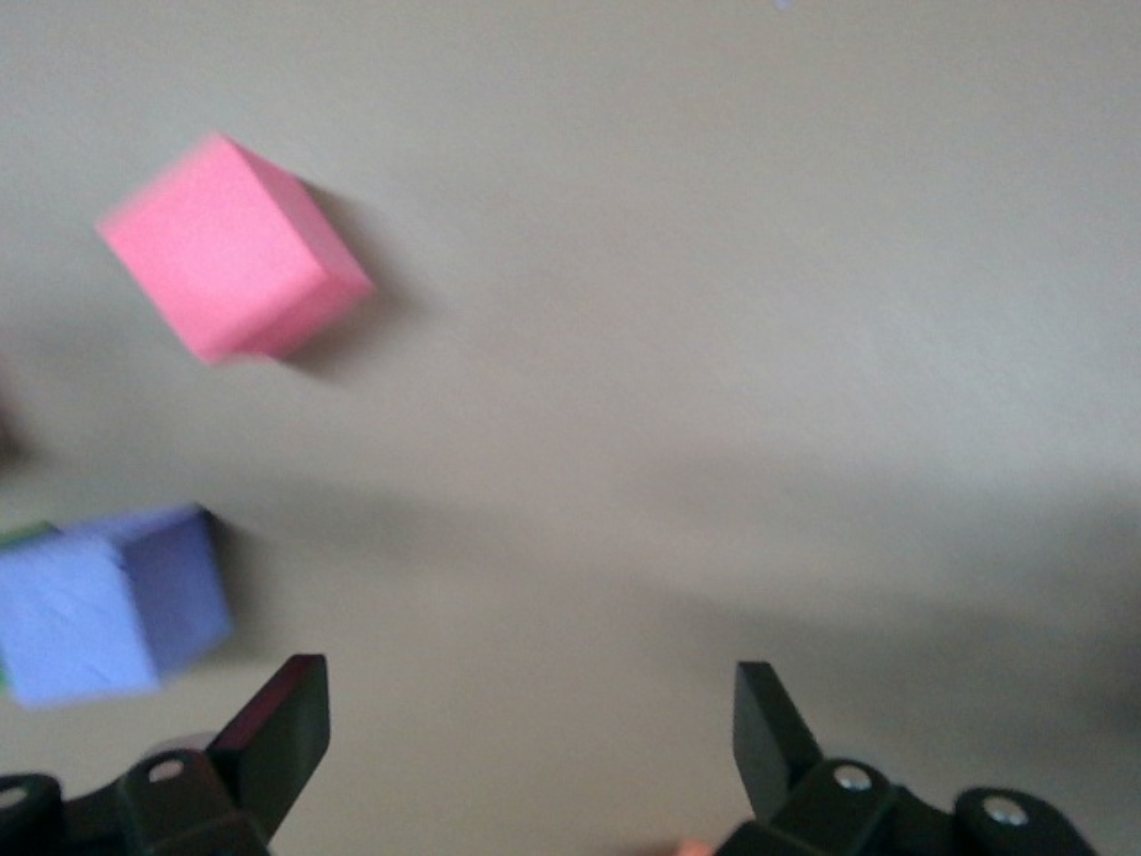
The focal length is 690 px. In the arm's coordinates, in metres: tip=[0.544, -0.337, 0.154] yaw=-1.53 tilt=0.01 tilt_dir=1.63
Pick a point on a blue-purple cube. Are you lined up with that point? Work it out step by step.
Blue-purple cube: at (113, 601)
Going straight down, the gripper lands at: (558, 538)
Error right in the image ~ -0.175 m
Error up in the image ~ -0.009 m
Image right, in the arm's axes = (cos(yaw), sin(yaw)) = (cos(-1.53), sin(-1.53)) = (0.041, -0.999)
Image up, in the arm's axes = (-sin(yaw), cos(yaw)) = (0.999, 0.041)
Move = error right * image right + error up * image up = -0.175 * (0.041, -0.999) + (-0.009) * (0.999, 0.041) = (-0.016, 0.174) m
Target = tip + move = (0.544, -0.337) + (-0.016, 0.174) = (0.528, -0.163) m
Distance to move = sqrt((-0.016)**2 + 0.174**2) = 0.175 m
Lined up (within 0.02 m)? 0.175 >= 0.02, so no
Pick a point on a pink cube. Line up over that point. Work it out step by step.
Pink cube: at (243, 266)
Going straight down, the gripper lands at: (558, 538)
Error right in the image ~ -0.111 m
Error up in the image ~ 0.119 m
Image right, in the arm's axes = (cos(yaw), sin(yaw)) = (cos(-1.53), sin(-1.53)) = (0.041, -0.999)
Image up, in the arm's axes = (-sin(yaw), cos(yaw)) = (0.999, 0.041)
Move = error right * image right + error up * image up = -0.111 * (0.041, -0.999) + 0.119 * (0.999, 0.041) = (0.114, 0.116) m
Target = tip + move = (0.544, -0.337) + (0.114, 0.116) = (0.658, -0.221) m
Distance to move = sqrt(0.114**2 + 0.116**2) = 0.163 m
Lined up before moving (within 0.02 m)? 0.163 >= 0.02, so no
